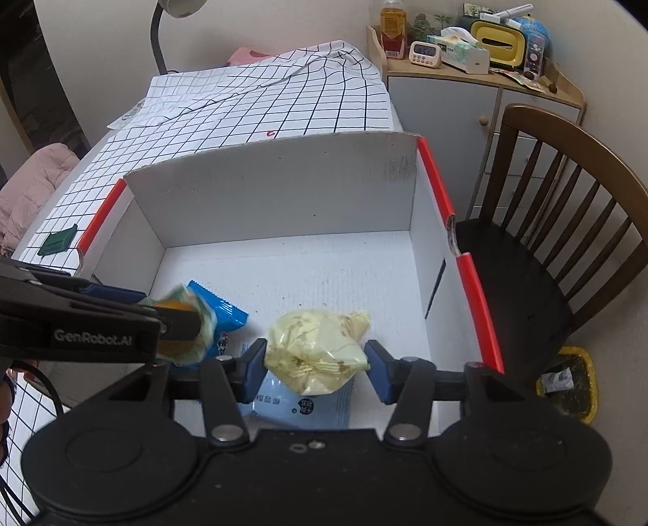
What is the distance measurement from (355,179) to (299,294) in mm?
112

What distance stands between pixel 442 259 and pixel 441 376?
10.4 cm

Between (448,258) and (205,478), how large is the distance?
0.16 metres

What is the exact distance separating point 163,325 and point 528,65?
103.5 cm

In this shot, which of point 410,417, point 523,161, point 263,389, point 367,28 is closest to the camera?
point 410,417

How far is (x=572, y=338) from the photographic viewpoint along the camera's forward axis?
2.083ft

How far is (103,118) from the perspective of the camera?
0.93 m

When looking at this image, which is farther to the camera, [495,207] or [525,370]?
[495,207]

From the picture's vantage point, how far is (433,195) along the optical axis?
18.0 cm

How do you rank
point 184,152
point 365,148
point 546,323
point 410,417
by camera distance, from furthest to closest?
point 546,323, point 184,152, point 365,148, point 410,417

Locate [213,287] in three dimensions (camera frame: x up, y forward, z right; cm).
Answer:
(-1.1, 28.2, -10.2)

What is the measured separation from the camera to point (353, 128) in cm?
43.6

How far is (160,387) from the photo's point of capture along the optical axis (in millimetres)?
72

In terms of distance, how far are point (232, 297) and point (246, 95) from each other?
0.56m

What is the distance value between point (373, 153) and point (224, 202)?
144 mm

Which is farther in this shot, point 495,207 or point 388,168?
point 495,207

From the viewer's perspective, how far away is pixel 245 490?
0.04 metres

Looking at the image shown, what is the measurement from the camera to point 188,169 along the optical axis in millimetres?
242

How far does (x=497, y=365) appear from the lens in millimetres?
105

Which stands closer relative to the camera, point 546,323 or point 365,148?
point 365,148

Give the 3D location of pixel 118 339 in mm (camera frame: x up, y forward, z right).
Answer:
(-25, 97, -78)

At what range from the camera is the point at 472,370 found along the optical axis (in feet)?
0.27

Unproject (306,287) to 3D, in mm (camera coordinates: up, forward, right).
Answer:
(-10, 269, -10)
